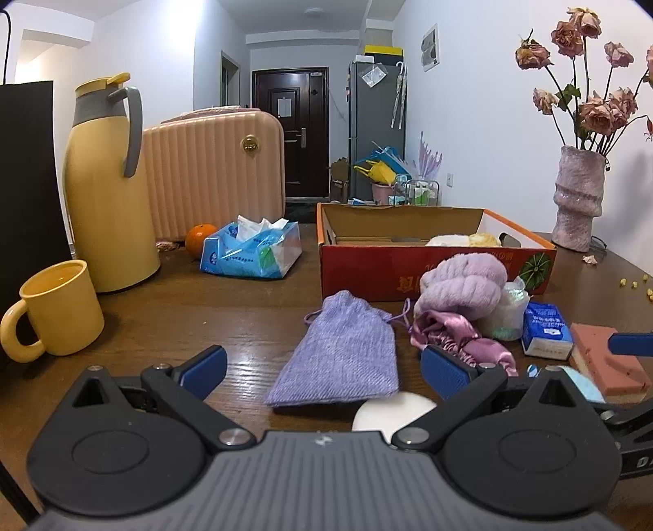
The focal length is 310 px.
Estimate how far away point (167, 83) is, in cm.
209.7
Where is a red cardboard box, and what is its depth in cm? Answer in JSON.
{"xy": [359, 265], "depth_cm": 32.9}
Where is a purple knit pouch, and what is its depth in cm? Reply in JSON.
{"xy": [343, 355], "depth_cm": 20.4}
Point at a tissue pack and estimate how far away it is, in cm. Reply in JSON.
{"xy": [253, 253], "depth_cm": 40.2}
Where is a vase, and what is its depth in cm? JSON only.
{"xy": [577, 200], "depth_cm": 49.3}
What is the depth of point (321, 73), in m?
3.96
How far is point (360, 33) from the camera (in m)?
3.26
